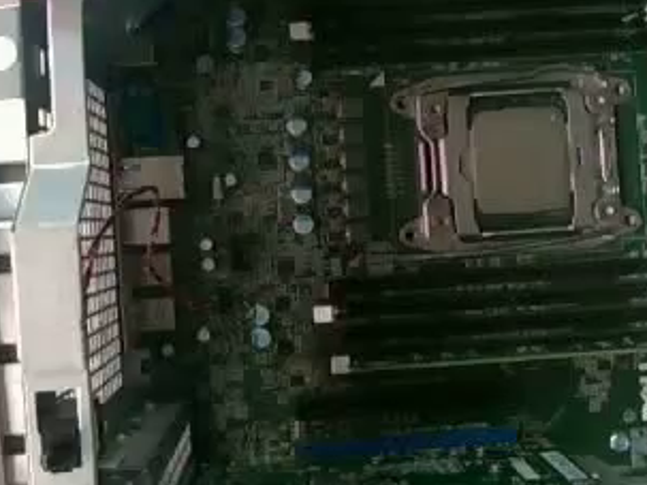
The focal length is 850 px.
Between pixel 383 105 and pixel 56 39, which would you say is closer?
pixel 56 39

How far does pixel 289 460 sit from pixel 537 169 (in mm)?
159

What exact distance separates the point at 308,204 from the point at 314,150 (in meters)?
0.023

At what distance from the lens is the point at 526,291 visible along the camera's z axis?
35.8cm

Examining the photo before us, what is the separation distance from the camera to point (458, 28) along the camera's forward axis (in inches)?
14.02

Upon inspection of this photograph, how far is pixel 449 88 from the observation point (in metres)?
0.355

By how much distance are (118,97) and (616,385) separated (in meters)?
0.240

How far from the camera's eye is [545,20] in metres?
0.356

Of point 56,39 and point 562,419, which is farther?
point 562,419

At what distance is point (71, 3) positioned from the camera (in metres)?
0.218

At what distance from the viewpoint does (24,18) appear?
218 millimetres

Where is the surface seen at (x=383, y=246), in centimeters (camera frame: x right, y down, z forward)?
(2.5, 0.1, 35.7)

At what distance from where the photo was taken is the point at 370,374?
1.170ft

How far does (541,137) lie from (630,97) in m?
0.045

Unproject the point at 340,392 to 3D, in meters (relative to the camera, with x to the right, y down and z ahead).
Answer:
(0.007, 0.062, 0.356)

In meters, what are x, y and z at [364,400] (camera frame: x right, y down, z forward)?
(0.017, 0.065, 0.357)

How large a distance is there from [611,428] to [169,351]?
18.8 cm

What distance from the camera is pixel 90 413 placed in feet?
0.677

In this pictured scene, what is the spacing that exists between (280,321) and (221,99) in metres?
0.096

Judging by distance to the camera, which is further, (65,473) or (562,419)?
(562,419)

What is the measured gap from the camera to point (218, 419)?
35.7cm
